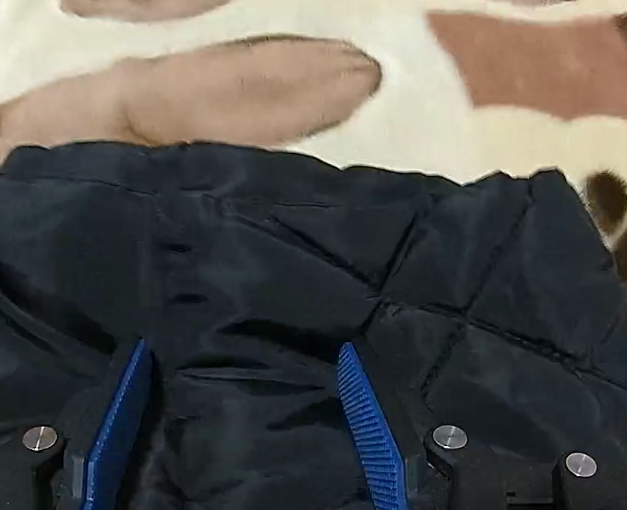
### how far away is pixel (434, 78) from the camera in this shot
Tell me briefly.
The scene depth at pixel (434, 78) is 24.8 cm.

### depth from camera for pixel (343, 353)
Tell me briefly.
Pixel (343, 353) appears at a camera distance of 11.9 cm.

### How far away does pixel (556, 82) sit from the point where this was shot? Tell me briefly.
Pixel (556, 82) appears at a camera distance of 24.3 cm.

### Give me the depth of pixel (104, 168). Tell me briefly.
The depth of pixel (104, 168) is 14.2 cm.

